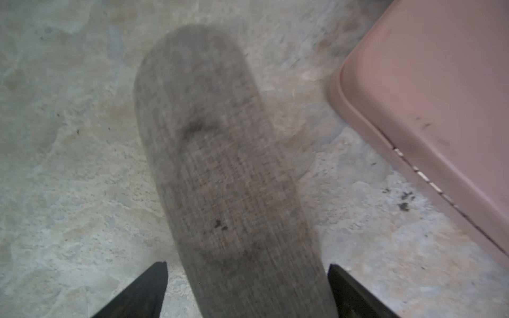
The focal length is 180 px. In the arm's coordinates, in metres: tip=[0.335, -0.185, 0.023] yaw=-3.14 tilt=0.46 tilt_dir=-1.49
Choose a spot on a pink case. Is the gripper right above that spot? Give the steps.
Pink case: at (440, 96)
Where the gripper would land: (248, 254)
Offset right in the image ≈ 0.081 m
Offset up in the image ≈ 0.078 m
Image right, in the arm's axes = (cos(yaw), sin(yaw)) = (cos(-3.14), sin(-3.14)) = (-1.000, -0.002)
Image up, in the arm's axes = (-sin(yaw), cos(yaw)) = (0.002, -1.000)
Move = offset right × image right + offset up × image up = 0.081 × (-1.000, -0.002) + 0.078 × (0.002, -1.000) = (-0.081, -0.078) m
Goal = tip + move = (0.335, -0.185) + (-0.081, -0.078) = (0.254, -0.263) m
Distance to move = √((-0.081)² + (-0.078)²) = 0.112 m
Lined up (within 0.02 m)? 0.112 ≥ 0.02, so no
